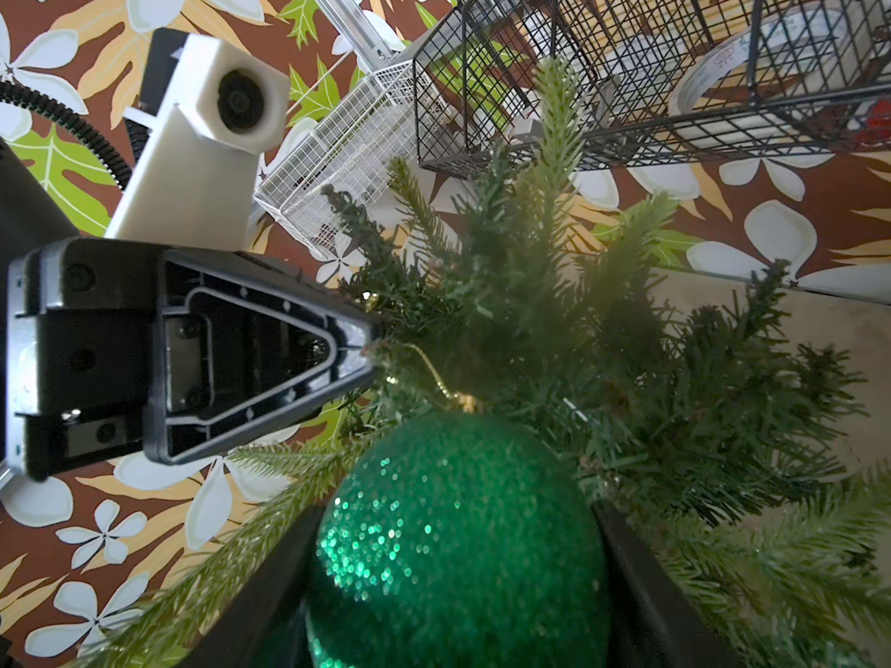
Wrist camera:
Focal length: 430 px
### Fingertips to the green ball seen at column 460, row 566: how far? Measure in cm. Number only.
3.1

